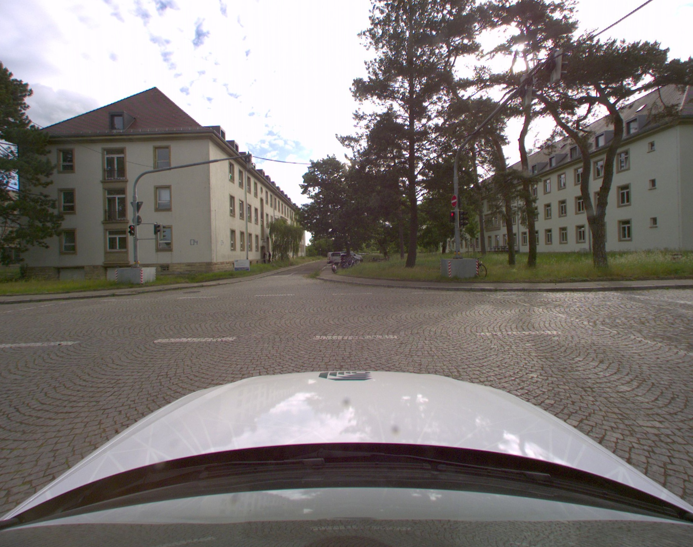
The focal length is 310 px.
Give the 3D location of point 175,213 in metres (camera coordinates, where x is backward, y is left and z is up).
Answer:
(-26.46, 14.82, 5.06)

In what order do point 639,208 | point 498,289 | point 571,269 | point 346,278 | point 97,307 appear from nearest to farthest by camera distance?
point 97,307 → point 498,289 → point 571,269 → point 346,278 → point 639,208

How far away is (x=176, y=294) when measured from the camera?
44.6 feet

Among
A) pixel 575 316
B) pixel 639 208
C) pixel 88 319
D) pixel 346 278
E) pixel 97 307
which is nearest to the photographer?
pixel 575 316

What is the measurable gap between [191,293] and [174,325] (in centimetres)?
693

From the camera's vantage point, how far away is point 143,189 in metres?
26.3

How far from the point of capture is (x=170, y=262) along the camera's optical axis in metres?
26.7

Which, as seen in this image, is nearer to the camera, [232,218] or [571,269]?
[571,269]

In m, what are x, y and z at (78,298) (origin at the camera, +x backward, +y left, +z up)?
(-14.03, 12.12, -1.09)

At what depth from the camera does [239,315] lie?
26.4 ft

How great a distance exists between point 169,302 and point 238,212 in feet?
80.9

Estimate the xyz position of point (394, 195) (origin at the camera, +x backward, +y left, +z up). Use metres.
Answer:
(-21.11, -3.22, 5.27)

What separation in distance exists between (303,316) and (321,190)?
30990 mm

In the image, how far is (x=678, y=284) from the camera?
1210cm

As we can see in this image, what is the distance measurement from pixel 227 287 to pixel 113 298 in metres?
4.81

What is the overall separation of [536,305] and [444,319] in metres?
3.22

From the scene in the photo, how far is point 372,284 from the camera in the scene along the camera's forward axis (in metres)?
15.9

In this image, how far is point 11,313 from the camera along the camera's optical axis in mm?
9479

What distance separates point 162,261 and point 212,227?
5.17 meters

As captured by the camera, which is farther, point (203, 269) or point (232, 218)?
point (232, 218)

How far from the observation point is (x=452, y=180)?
17.6 meters

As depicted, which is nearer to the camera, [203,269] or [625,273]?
[625,273]

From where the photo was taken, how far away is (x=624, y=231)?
32.9 m
